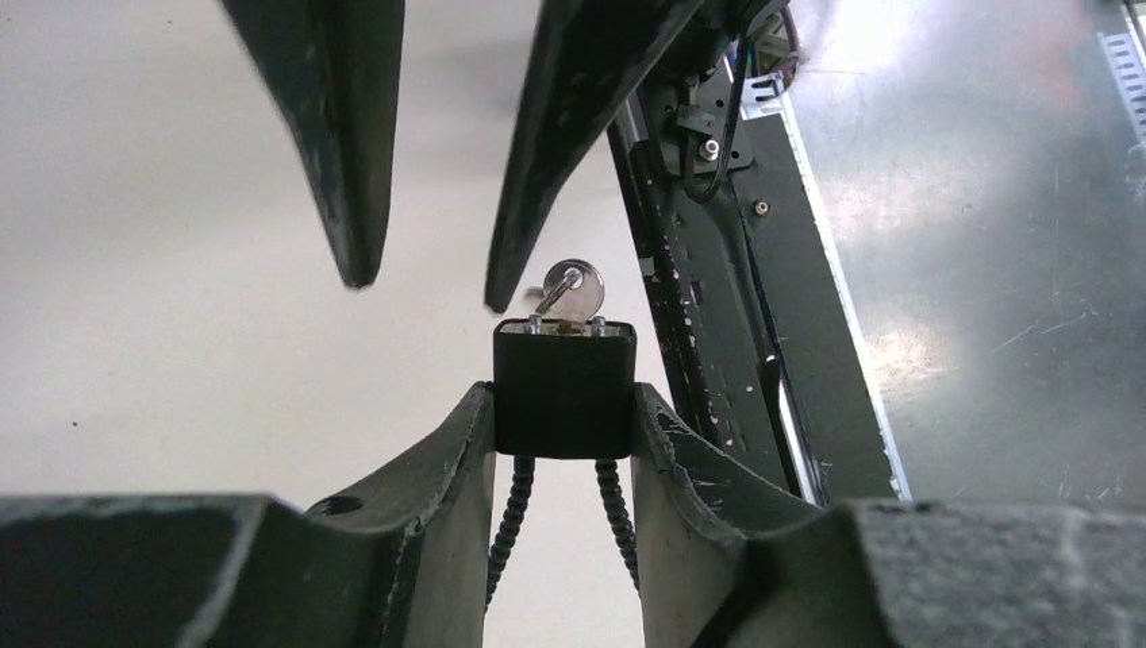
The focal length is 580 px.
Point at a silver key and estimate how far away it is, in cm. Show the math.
Location: (575, 289)
Endpoints: (544, 283), (603, 298)
Size in pixels = √((603 - 544)² + (298 - 283)²) = 61 px
True size ≈ 1.4 cm
Distance = focal length × true size / size in pixels = 580 × 1.4 / 61 = 13.3 cm
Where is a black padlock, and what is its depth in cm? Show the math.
Location: (562, 385)
Endpoints: (494, 387), (633, 390)
Size in pixels = √((633 - 494)² + (390 - 387)²) = 139 px
True size ≈ 3.2 cm
Distance = focal length × true size / size in pixels = 580 × 3.2 / 139 = 13.4 cm
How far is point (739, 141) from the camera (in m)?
0.420
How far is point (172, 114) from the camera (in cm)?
34.9
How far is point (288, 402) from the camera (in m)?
0.333
